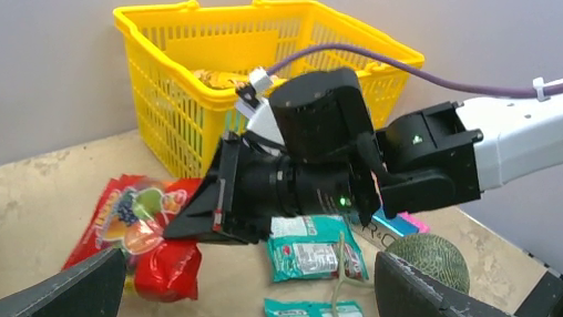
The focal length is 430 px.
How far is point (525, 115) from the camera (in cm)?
31.3
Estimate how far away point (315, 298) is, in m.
0.607
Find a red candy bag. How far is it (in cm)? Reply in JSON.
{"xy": [137, 205], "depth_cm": 44.9}
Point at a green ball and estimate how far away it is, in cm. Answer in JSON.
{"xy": [428, 252], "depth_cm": 54.7}
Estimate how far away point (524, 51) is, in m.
0.709
